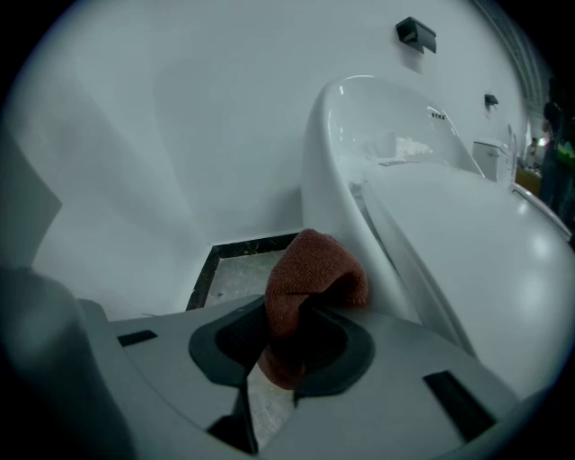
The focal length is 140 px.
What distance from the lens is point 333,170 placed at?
12.1cm

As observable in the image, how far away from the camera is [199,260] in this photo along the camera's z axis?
0.552m

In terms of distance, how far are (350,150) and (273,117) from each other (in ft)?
1.246

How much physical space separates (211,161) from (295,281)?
56.5cm

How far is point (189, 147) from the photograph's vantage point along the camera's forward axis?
41.1cm

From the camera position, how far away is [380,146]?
184mm

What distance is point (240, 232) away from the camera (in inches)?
24.95

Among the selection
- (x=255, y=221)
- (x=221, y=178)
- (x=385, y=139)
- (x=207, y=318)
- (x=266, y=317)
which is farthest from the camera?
(x=255, y=221)

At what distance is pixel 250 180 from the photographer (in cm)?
51.0

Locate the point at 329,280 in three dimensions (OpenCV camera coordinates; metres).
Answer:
(0.024, 0.031, 0.076)

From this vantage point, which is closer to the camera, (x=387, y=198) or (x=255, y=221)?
(x=387, y=198)

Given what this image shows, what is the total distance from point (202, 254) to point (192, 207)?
0.230 metres

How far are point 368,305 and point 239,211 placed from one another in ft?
1.897

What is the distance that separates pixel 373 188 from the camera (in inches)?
4.26

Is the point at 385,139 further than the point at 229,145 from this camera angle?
No

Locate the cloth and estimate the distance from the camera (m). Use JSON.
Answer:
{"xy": [310, 278], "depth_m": 0.078}

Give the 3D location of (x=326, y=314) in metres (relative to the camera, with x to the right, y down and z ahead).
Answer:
(0.021, 0.047, 0.066)

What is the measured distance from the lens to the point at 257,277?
22.87 inches
